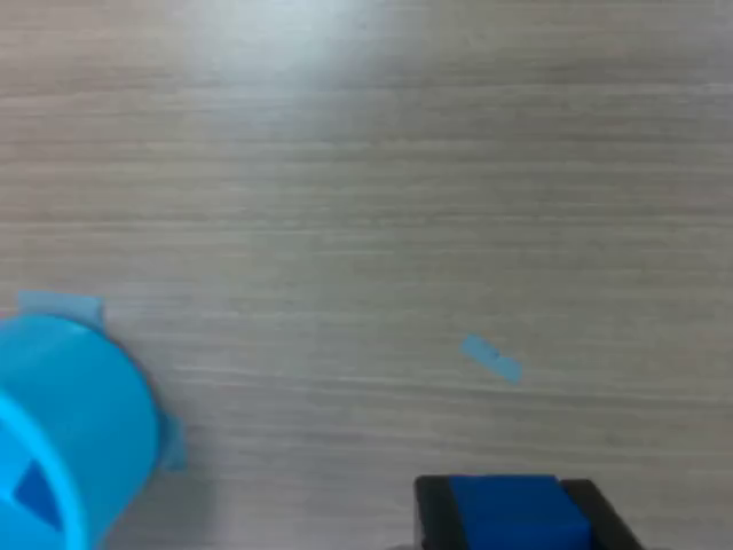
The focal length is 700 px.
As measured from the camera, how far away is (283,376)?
0.259 m

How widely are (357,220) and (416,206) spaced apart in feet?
0.068

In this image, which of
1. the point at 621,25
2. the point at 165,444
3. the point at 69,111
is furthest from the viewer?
the point at 165,444

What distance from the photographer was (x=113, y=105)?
24.3 cm

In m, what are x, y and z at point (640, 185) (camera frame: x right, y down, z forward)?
(0.089, -0.030, 0.227)

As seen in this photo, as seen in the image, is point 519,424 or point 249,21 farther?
point 519,424

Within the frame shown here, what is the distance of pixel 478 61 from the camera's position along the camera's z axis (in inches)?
8.84

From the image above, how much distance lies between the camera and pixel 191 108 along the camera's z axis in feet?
0.787

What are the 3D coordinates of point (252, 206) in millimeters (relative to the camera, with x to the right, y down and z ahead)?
(-40, -25, 245)

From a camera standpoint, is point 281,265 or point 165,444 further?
point 165,444

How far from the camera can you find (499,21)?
0.221 meters

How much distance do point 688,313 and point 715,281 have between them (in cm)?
1.3

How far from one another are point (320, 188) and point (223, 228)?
38mm

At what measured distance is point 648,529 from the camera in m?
0.256

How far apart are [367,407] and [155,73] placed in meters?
0.138

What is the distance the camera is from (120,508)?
232mm

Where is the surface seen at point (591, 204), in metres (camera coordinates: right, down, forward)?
(0.074, -0.024, 0.231)

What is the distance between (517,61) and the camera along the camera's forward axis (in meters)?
0.223

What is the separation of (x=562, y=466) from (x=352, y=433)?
0.253 feet

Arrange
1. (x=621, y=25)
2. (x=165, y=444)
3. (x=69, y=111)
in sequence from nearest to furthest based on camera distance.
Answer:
(x=621, y=25) < (x=69, y=111) < (x=165, y=444)

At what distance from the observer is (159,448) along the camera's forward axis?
27.3cm

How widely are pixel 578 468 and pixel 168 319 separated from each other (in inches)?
6.25

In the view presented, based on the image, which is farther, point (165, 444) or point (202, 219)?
point (165, 444)
